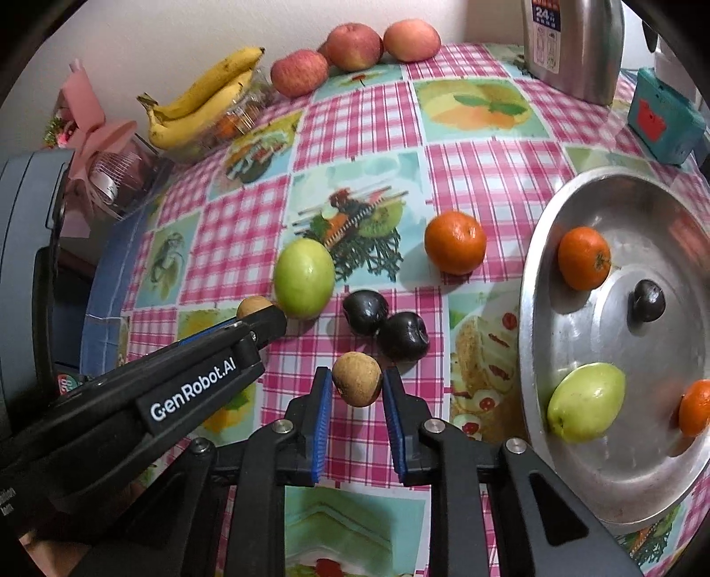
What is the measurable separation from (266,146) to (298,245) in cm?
18.6

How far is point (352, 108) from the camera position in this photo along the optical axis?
233mm

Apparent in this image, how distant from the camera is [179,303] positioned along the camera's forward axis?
0.239 metres

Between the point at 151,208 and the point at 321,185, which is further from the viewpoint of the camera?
the point at 151,208

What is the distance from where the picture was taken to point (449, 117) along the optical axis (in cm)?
19.0

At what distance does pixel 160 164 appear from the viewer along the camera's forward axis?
41.2cm

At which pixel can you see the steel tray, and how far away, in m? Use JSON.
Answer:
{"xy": [532, 319], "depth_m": 0.106}

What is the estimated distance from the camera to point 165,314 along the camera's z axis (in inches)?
9.62

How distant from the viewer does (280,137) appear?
0.844 feet

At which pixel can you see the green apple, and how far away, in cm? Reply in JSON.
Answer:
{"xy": [303, 277], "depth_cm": 15.2}

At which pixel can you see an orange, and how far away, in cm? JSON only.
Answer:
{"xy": [455, 242], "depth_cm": 13.3}

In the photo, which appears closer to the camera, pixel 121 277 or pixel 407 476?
pixel 407 476

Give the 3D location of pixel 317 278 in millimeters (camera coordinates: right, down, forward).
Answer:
(-21, -15, 152)

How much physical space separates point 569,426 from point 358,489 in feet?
0.405

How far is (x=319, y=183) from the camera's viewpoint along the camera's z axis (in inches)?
8.48

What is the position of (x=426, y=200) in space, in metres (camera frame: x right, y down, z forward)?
(0.050, -0.073, 0.176)

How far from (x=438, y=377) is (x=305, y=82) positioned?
0.360m

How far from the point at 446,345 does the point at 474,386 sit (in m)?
0.029

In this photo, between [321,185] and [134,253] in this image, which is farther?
[134,253]

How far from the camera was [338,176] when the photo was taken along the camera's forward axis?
0.210m
